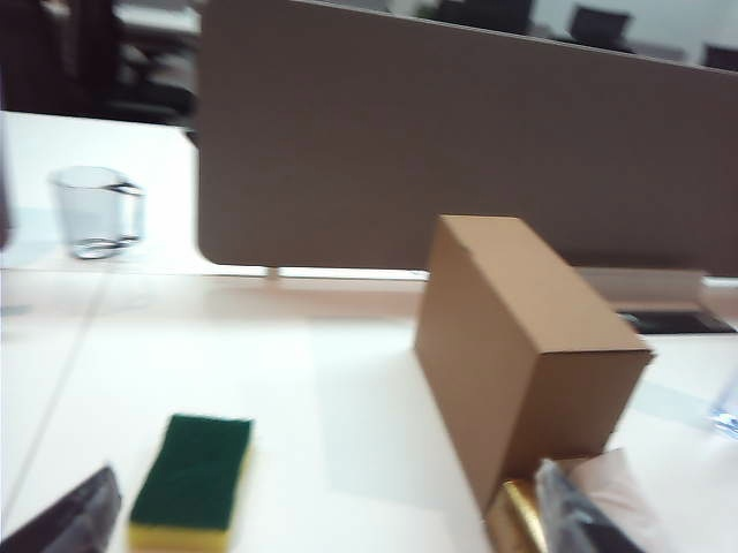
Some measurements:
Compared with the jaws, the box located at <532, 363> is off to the right.
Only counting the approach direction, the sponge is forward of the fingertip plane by 18cm.
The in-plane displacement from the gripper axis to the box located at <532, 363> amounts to 11cm to the right and 15cm down.
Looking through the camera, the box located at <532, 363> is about 36cm away.
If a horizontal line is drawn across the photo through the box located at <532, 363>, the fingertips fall below it.
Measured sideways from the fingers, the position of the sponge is 13cm to the left.
